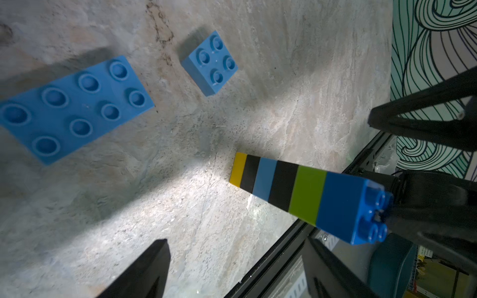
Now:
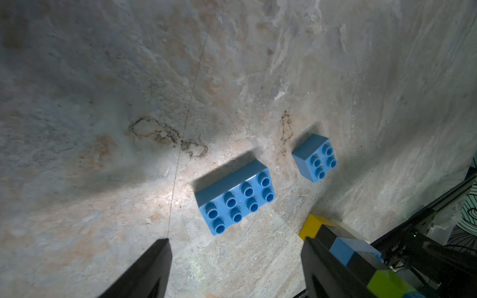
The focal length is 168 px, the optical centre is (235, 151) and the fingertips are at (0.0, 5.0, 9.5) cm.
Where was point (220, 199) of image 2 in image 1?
[31, 93]
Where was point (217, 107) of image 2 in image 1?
out of view
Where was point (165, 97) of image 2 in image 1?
out of view
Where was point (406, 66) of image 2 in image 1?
out of view
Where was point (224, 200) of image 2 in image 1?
[38, 93]
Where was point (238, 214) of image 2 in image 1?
[81, 122]
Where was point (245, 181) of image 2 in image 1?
[82, 71]
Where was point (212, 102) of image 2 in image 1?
out of view
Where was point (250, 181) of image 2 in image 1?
[91, 69]
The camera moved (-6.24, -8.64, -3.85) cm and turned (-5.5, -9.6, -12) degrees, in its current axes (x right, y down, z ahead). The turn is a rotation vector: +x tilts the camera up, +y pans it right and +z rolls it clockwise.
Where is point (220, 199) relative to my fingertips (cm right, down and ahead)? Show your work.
Same point in image 1: (31, 93)
Lens distortion: small
Corrected for the turn = (31, 93) rotated by (5.5, 9.6, 12) degrees = (97, 51)
Shift in y = 51 - 199 = -148 px
Pixels from centre = 51 - 151 = -100 px
Depth = (focal length * move down - pixels from centre * move ahead) / shift = (168 * (-8.64) - (-100) * (-3.85)) / (-148) = (-1451.52 - 385) / (-148) = -1836.52 / (-148) = 12.4 cm
Right of the camera ~ -1.1 cm
Down from the camera ~ 3.3 cm
From the fingertips = (right, down, depth) - fingertips = (-1.1, 3.3, 12.4) - (0.0, 5.0, 9.5) = (-1.1, -1.7, 2.9) cm
Would the fingertips close on that exact spot? no
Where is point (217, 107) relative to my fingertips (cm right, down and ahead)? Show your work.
Same point in image 1: out of view, so can't triangulate
Depth ~ 12.8 cm
Right of the camera ~ -1.4 cm
Down from the camera ~ -3.1 cm
From the fingertips = (right, down, depth) - fingertips = (-1.4, -3.1, 12.8) - (0.0, 5.0, 9.5) = (-1.4, -8.1, 3.3) cm
Would the fingertips close on that exact spot? no
